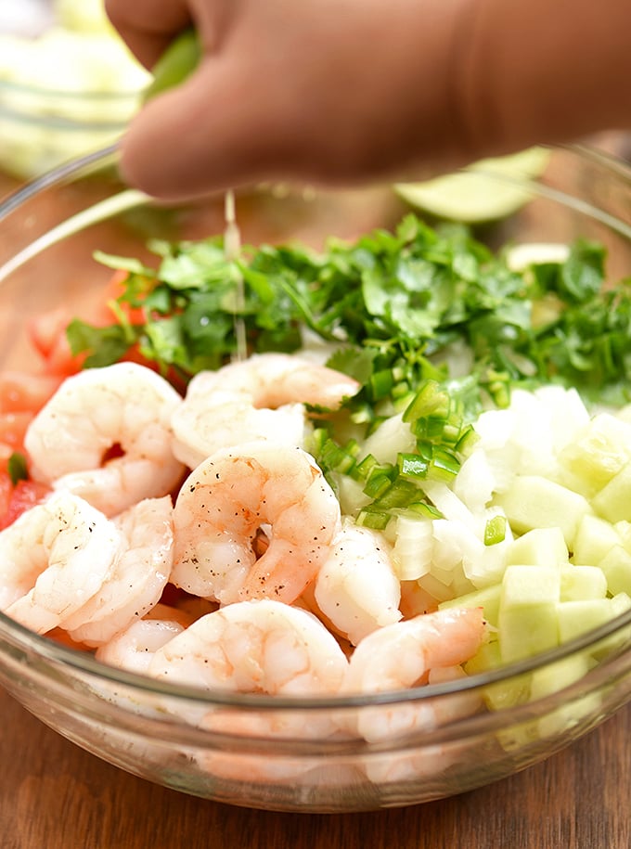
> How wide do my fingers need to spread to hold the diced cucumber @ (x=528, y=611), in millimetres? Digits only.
13
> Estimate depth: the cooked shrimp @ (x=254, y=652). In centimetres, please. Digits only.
32.7
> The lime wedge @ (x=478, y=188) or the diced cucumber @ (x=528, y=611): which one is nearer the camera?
diced cucumber
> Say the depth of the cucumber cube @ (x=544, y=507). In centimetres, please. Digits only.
36.6
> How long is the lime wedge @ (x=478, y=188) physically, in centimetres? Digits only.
4.5
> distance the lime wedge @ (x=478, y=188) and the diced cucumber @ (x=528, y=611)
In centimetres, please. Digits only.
19.1
